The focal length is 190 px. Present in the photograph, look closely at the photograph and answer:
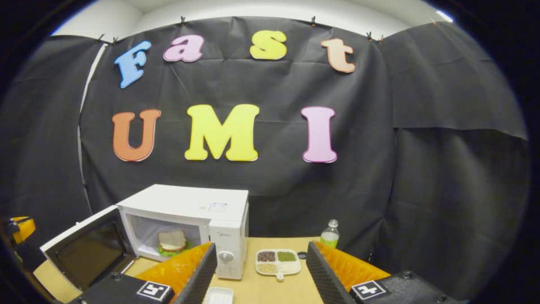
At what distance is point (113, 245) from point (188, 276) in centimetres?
55.4

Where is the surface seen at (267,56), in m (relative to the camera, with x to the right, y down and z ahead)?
(-0.003, -0.569, 0.828)

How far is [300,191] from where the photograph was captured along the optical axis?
83.7 centimetres

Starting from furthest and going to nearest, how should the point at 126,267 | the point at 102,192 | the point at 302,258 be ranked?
the point at 102,192, the point at 302,258, the point at 126,267

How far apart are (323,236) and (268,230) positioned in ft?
1.322

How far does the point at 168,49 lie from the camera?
76.2 cm

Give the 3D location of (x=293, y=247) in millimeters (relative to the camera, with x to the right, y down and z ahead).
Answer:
(106, 434, 646)

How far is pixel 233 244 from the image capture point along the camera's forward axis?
0.390 meters

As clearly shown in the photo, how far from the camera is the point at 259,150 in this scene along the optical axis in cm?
84.1

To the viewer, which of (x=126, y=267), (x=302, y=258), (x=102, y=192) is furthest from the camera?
(x=102, y=192)

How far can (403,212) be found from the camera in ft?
2.228

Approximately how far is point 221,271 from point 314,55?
1141 millimetres

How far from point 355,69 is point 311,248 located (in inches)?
41.07

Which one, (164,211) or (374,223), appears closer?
(164,211)

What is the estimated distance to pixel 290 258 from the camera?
1.792 feet

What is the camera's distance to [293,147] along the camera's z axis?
835mm

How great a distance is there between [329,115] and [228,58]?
1.988 feet

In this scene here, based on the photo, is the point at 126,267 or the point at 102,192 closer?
the point at 126,267

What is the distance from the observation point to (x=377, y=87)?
82.1cm

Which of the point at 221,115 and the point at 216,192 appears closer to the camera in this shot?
the point at 216,192

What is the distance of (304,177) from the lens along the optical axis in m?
0.830

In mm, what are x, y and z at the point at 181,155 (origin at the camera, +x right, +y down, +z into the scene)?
(-435, 11, 820)

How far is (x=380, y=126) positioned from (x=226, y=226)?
0.887 meters
